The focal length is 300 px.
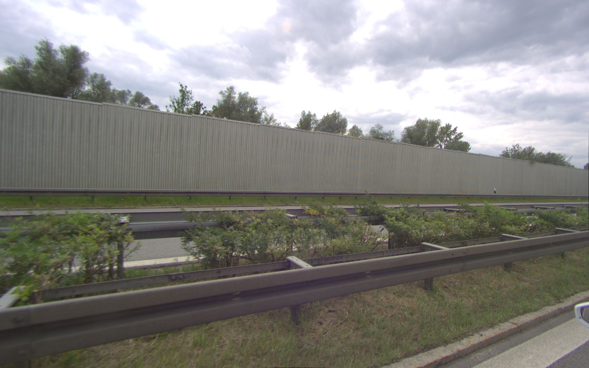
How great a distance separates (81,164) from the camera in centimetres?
1387

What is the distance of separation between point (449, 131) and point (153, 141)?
7033cm

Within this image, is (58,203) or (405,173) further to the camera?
(405,173)

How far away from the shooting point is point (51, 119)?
1327 cm

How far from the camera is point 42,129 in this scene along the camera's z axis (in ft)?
42.9

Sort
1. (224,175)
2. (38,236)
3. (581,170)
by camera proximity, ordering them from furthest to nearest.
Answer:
(581,170) → (224,175) → (38,236)

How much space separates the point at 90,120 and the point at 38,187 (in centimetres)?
379

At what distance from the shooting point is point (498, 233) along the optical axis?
524 centimetres

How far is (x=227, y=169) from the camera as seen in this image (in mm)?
17295

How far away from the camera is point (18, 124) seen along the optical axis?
1271 cm

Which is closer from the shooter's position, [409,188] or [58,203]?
[58,203]

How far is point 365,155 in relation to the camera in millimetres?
22656

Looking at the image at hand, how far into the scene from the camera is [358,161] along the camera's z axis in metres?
22.3

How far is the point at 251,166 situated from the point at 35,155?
9.90m

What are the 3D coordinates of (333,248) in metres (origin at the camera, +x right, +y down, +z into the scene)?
(0.42, 0.67, 3.42)

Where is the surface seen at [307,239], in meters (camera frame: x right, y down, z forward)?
(0.13, 0.61, 3.64)

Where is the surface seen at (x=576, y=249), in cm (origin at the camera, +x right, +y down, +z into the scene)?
(579, 127, 625)

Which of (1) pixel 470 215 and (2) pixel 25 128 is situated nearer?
(1) pixel 470 215

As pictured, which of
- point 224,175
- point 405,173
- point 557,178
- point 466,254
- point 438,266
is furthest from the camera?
point 557,178

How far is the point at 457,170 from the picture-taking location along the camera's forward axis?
2884cm

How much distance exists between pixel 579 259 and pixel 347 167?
16362mm

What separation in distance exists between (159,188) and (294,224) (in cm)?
1196

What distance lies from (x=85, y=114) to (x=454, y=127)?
72.9 m
